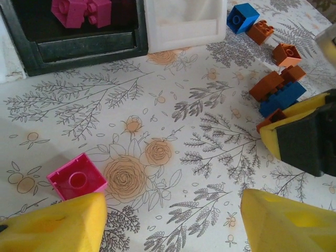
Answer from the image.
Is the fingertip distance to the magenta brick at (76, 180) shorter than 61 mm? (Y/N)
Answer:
N
